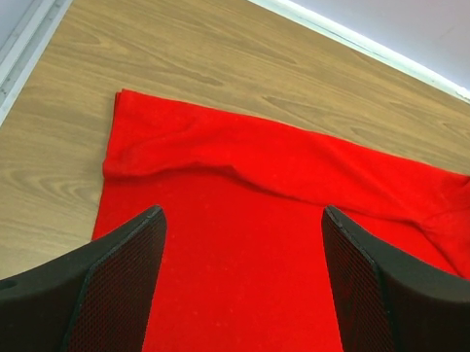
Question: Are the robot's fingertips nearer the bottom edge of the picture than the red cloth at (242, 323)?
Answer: no

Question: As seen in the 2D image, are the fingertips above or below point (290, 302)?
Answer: above

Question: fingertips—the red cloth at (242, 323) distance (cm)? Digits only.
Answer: 22.3

